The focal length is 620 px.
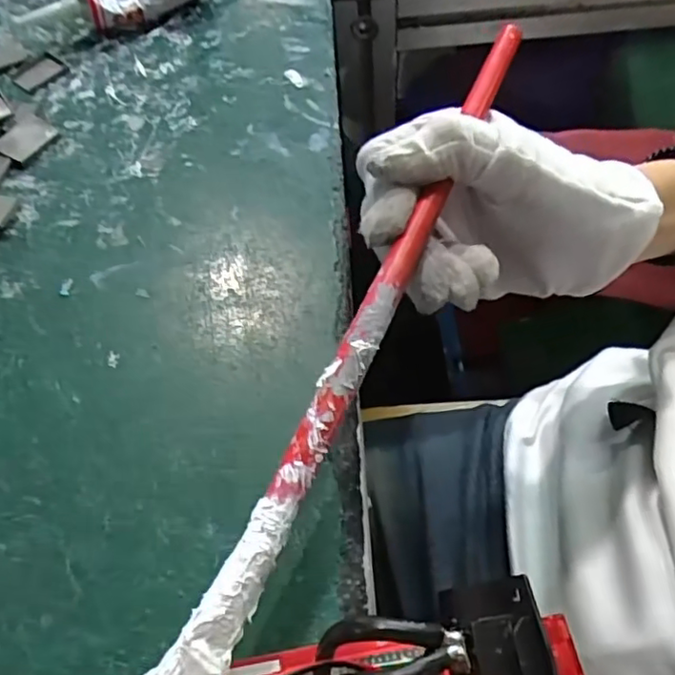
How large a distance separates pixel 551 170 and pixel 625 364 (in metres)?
0.170

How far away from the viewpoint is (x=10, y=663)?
0.178 metres

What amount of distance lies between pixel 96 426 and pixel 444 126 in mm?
155

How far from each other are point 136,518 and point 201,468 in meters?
0.025

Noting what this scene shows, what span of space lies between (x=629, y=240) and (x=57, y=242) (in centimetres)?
22.7

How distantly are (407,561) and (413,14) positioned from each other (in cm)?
32.1

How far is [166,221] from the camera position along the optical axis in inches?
10.20

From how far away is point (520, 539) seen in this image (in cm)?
32.1

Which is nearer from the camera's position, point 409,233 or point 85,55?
point 409,233

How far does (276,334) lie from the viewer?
9.20 inches

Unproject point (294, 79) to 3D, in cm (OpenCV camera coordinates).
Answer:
(-2.1, -12.5, 30.0)

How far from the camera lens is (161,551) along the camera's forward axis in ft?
0.637

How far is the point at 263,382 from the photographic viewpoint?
0.225m

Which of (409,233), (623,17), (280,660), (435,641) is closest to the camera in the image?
(435,641)

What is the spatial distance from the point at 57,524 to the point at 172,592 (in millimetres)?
44

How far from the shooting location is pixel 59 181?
10.62 inches

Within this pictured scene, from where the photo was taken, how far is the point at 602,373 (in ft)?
1.125

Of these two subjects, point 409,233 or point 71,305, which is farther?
point 71,305

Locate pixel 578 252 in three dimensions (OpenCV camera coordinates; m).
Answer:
(0.092, -0.033, 0.239)

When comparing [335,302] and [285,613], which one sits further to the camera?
[335,302]

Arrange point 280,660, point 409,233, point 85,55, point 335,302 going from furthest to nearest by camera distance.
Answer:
point 85,55, point 335,302, point 409,233, point 280,660

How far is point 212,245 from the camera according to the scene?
9.94 inches

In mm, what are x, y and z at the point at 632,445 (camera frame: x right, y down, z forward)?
(140, 51, 296)
